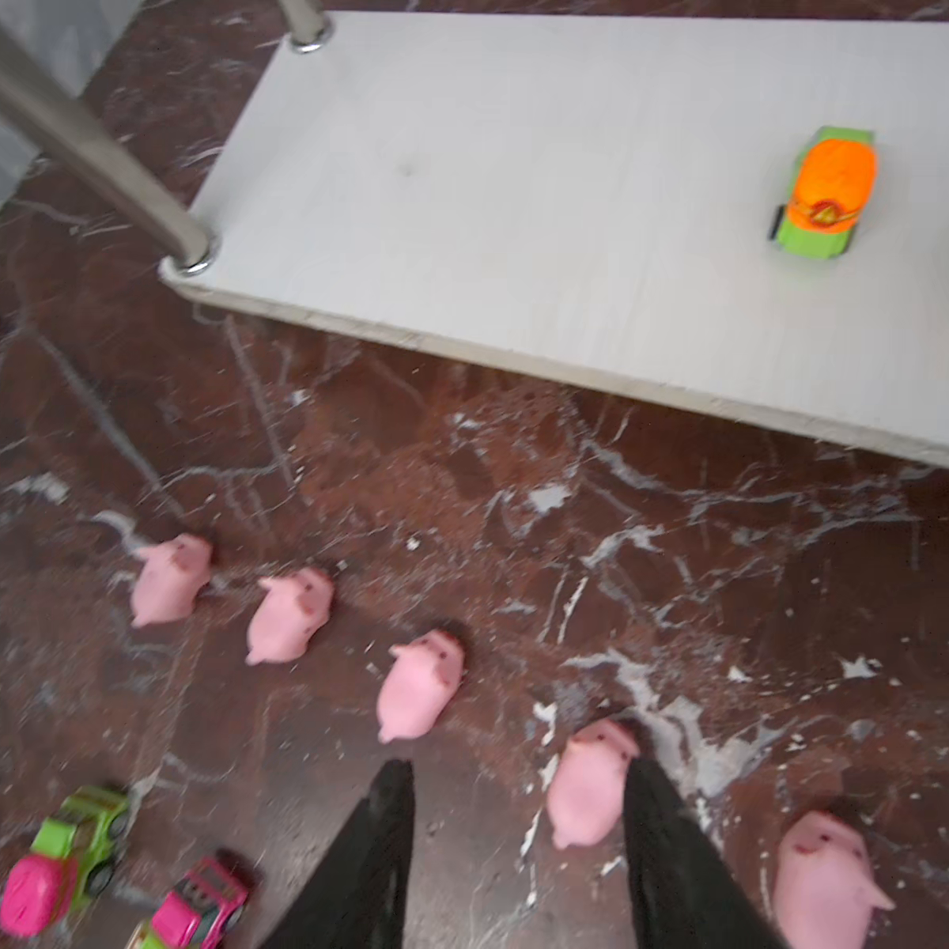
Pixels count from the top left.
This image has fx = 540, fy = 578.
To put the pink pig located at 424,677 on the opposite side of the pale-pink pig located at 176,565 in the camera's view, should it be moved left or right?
left
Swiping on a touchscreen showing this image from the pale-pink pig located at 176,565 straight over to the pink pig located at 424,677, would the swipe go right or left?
right
